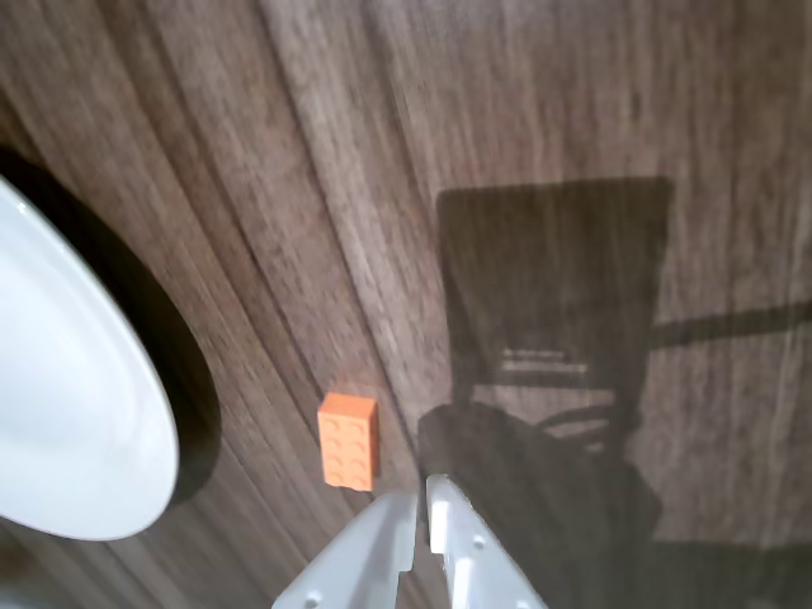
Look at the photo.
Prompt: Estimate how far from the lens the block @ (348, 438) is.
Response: I'd say 154 mm.

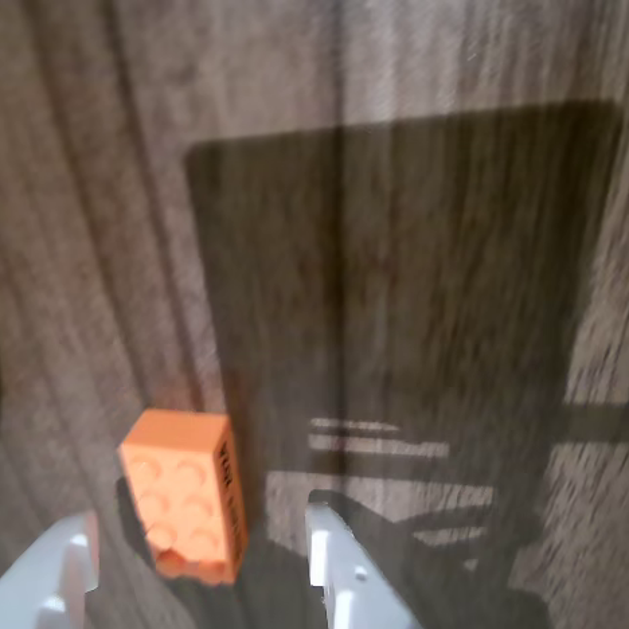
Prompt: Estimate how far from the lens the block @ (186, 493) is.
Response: I'd say 90 mm.

